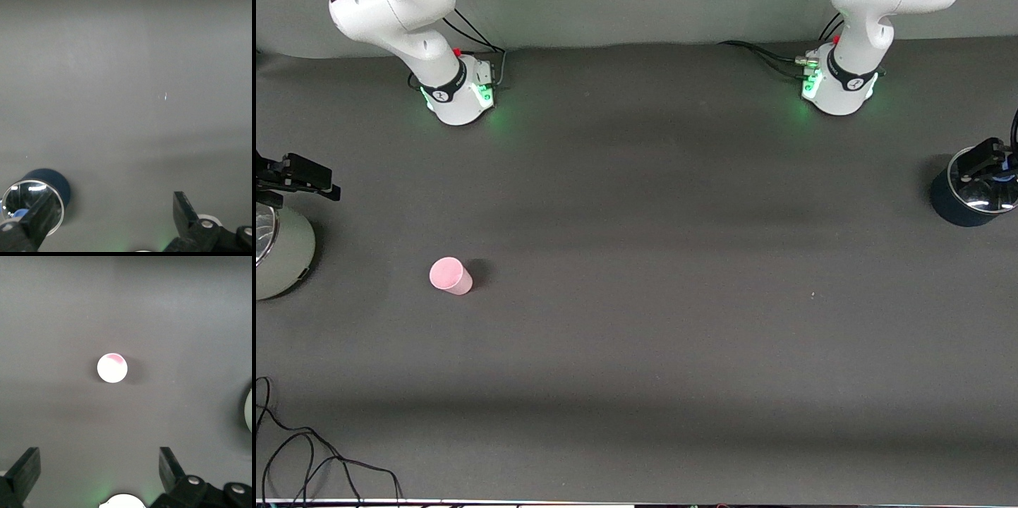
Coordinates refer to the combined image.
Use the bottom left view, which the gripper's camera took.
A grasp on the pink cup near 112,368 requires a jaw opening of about 0.08 metres.
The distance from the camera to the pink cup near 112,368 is 0.56 metres.
